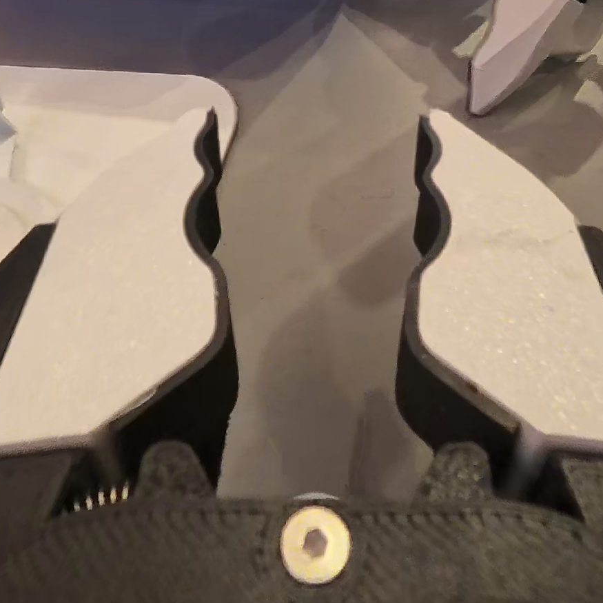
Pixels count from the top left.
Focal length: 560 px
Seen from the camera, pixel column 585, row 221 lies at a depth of 18.9 centimeters.
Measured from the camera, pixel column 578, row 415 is 6.8 centimeters away.
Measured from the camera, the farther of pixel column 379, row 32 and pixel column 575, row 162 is pixel column 379, row 32.
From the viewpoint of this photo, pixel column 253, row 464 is 17.9 centimeters away.
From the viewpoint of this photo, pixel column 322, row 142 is 22.0 centimeters away.
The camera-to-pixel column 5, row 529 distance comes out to 6.2 centimeters.
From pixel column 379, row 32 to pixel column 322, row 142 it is 7.1 centimeters.
